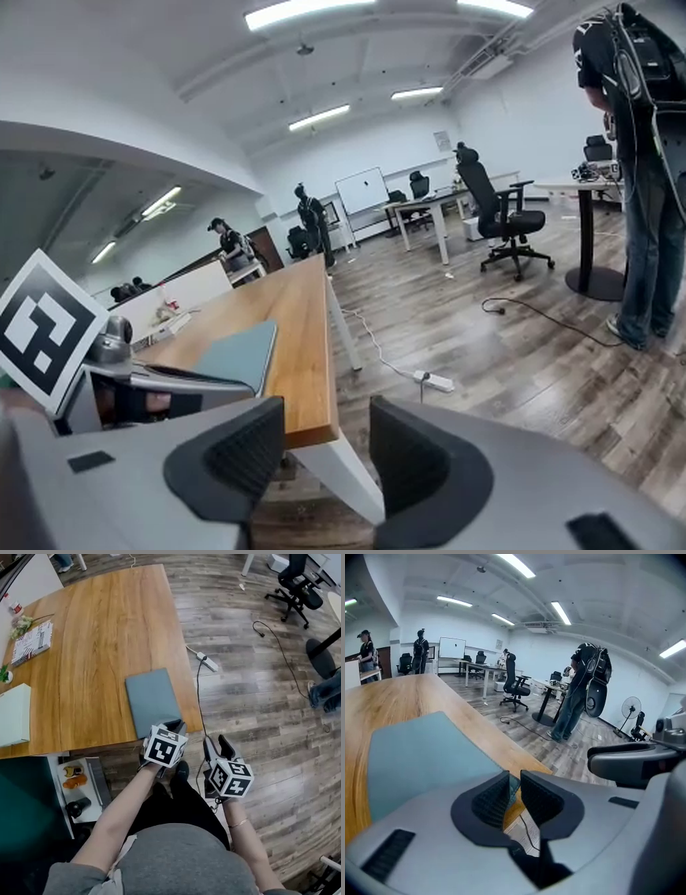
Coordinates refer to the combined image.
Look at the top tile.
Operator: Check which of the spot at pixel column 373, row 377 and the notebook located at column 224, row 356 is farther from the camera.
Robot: The spot at pixel column 373, row 377 is further away.
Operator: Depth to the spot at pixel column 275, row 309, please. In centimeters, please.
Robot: That's 44.3 cm.
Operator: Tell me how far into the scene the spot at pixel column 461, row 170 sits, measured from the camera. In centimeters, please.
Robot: Somewhere near 160.3 cm.
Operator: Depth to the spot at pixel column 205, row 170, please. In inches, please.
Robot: The camera is 88.1 in from the spot at pixel column 205, row 170.
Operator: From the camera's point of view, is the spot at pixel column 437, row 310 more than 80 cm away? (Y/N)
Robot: Y.
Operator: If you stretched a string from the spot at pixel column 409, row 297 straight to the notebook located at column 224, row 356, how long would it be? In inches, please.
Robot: That's roughly 71.2 in.
